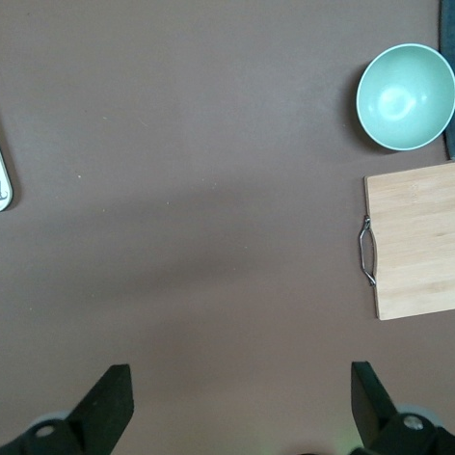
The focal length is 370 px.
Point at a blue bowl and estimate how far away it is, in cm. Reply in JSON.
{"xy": [407, 92], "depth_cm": 52.5}
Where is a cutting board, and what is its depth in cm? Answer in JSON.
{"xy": [450, 236], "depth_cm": 57.7}
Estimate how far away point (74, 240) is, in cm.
57.5
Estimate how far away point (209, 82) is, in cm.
52.7
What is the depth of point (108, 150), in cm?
54.5
